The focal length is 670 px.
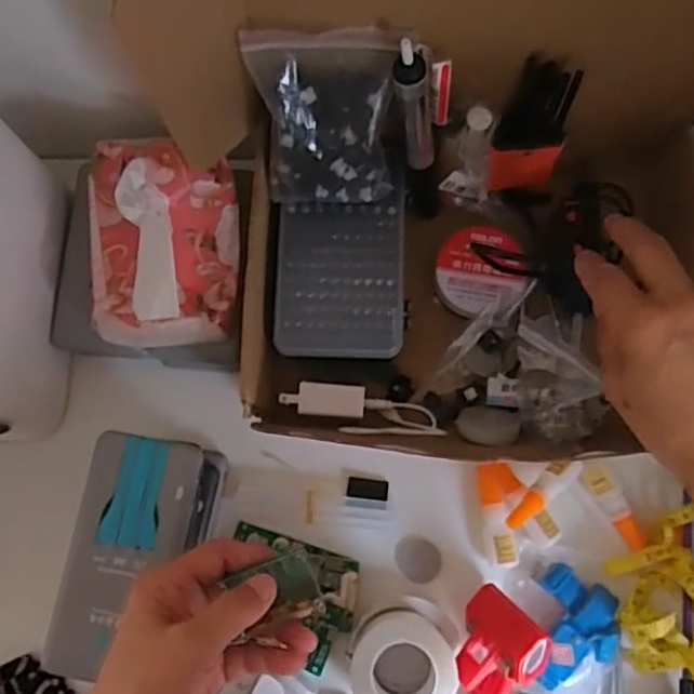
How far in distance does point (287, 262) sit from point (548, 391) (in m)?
0.204

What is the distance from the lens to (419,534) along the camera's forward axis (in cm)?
48.4

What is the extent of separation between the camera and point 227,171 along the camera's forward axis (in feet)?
1.521

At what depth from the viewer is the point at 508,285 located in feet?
1.610

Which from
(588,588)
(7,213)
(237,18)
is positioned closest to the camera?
(237,18)

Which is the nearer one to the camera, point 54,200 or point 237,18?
point 237,18

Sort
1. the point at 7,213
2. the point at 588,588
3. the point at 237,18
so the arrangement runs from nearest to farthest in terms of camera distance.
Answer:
1. the point at 237,18
2. the point at 7,213
3. the point at 588,588

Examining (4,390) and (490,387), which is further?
(490,387)

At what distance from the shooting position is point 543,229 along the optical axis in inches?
20.39

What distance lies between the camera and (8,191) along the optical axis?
1.387 feet

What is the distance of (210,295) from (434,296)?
176 millimetres

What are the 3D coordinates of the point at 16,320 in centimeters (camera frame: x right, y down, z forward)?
(-21.7, -1.7, 43.9)

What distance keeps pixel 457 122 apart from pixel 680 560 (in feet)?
1.078

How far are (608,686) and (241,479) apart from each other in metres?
0.291

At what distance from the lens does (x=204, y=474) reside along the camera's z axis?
0.471 metres

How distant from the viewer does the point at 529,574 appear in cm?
47.9

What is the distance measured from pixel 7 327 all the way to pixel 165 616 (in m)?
0.220

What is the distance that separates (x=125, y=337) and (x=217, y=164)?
135mm

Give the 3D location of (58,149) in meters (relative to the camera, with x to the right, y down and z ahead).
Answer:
(-0.219, -0.150, 0.507)

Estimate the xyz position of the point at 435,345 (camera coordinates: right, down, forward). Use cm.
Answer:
(6.8, -0.1, 51.4)

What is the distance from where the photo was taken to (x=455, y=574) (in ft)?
1.562

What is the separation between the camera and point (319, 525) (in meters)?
0.480

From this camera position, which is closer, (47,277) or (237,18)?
(237,18)
